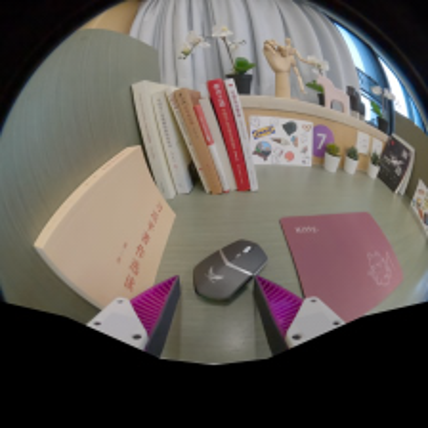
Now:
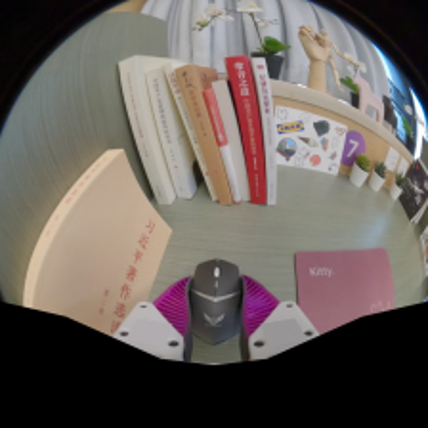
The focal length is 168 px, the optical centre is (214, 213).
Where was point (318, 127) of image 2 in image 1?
[286, 127]
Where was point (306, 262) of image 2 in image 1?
[291, 224]
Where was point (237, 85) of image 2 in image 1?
[216, 100]
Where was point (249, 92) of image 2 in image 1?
[225, 104]
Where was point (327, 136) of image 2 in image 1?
[296, 134]
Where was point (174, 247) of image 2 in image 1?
[179, 226]
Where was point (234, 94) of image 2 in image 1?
[215, 107]
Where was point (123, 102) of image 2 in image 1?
[135, 115]
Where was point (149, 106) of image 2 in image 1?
[155, 119]
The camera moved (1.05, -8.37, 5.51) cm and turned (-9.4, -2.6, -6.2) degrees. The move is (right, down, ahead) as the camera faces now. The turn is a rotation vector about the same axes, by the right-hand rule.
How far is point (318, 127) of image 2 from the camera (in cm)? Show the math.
In image 1: (286, 127)
Lens distortion: too large to triangulate
Estimated depth ≈ 31.1 cm
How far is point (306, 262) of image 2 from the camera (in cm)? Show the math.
In image 1: (291, 224)
Lens distortion: too large to triangulate
Estimated depth ≈ 21.5 cm
